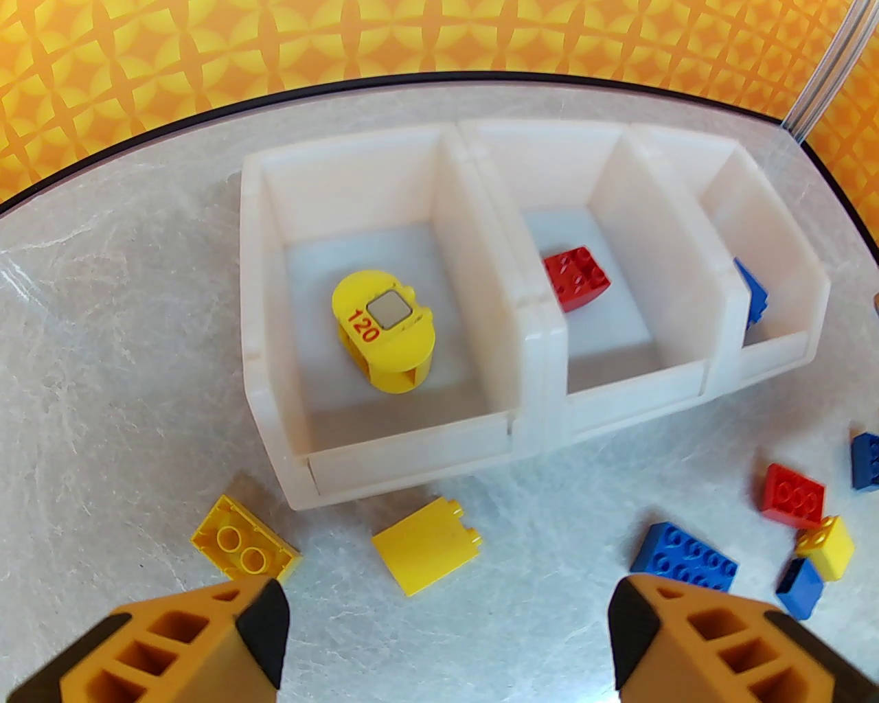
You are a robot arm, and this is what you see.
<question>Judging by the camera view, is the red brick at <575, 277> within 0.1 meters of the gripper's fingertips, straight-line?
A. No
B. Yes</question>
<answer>A. No</answer>
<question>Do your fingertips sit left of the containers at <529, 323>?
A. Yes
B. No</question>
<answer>A. Yes</answer>
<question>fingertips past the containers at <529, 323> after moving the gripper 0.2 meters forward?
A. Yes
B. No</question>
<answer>A. Yes</answer>
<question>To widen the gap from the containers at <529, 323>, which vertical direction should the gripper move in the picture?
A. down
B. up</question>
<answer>A. down</answer>
